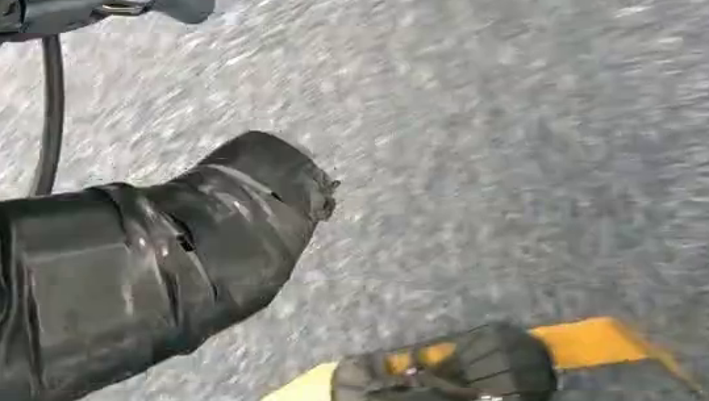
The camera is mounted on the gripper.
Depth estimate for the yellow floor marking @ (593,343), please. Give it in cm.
Somewhere near 36.2 centimeters.
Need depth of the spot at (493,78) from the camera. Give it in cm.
Depth: 35.2 centimeters.
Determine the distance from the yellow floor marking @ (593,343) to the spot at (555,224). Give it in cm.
Around 7.3 centimeters, point to point.
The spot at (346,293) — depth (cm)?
The depth is 38.3 centimeters.
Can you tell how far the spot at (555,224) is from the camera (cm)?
Close to 35.9 centimeters.
